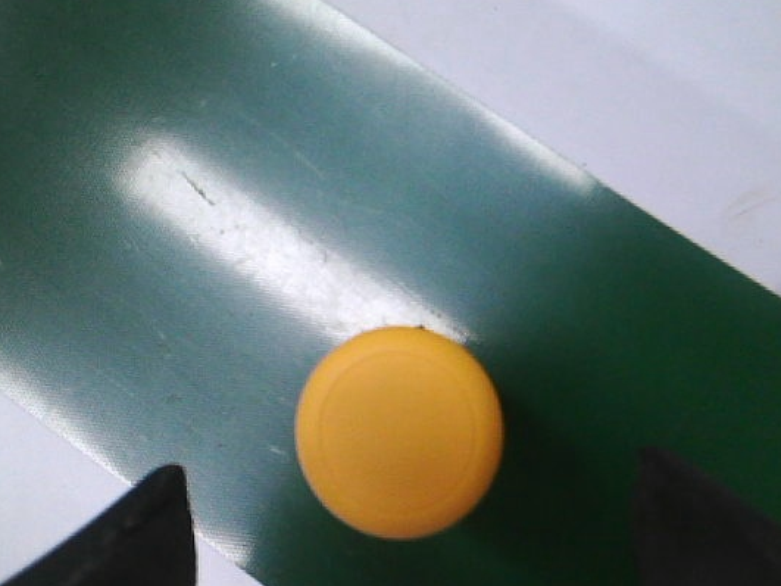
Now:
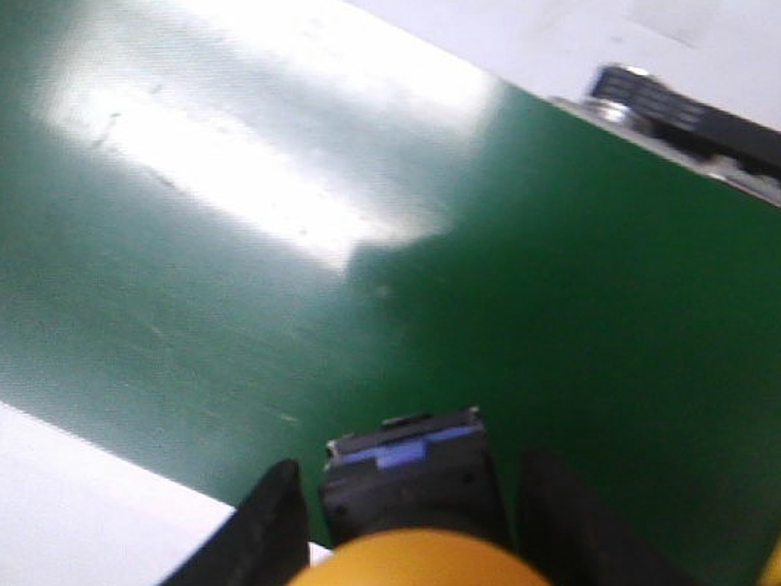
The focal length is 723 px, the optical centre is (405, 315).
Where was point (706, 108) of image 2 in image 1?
out of view
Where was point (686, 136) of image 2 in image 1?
out of view
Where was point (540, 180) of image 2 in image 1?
[770, 380]
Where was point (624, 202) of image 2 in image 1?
out of view
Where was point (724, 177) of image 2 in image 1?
out of view
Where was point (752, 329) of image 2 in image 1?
out of view
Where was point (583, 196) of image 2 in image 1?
out of view
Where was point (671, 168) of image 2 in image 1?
out of view
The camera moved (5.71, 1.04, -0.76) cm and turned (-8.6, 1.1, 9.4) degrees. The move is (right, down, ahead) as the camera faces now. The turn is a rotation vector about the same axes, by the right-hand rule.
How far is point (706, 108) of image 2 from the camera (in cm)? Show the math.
Match in image 1: out of view, so can't triangulate
Depth ~ 22.5 cm
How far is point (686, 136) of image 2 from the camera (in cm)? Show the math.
Match in image 1: out of view, so can't triangulate
Depth ~ 22.3 cm
